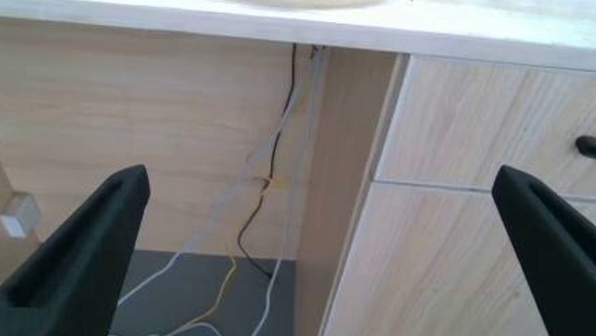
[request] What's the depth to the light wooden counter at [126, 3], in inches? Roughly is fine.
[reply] 13 inches
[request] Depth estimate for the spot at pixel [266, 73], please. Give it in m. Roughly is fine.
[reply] 0.93 meters
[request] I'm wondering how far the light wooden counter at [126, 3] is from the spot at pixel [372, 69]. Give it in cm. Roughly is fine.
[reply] 22 centimeters
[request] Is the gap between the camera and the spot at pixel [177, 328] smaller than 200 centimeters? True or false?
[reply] true
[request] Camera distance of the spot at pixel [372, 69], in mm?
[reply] 439 millimeters
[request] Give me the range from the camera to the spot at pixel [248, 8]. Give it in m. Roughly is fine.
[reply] 0.33 meters
